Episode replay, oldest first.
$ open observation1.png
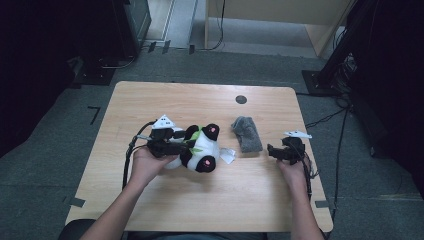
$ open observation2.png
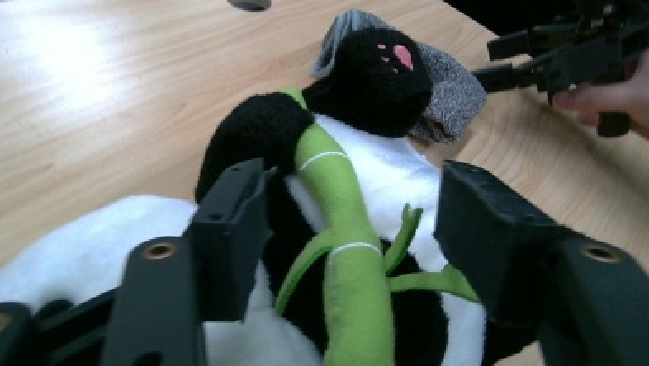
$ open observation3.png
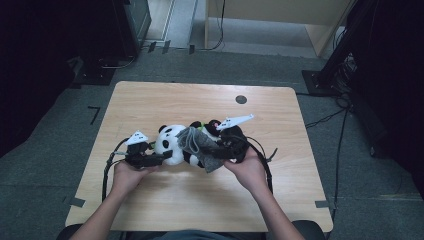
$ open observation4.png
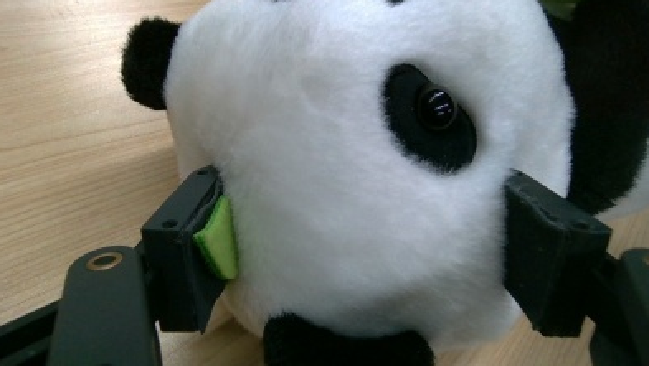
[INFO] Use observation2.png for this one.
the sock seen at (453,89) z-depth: 0.293 m
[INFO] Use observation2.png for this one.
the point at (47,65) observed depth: 0.267 m
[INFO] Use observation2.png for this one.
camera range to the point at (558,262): 0.068 m
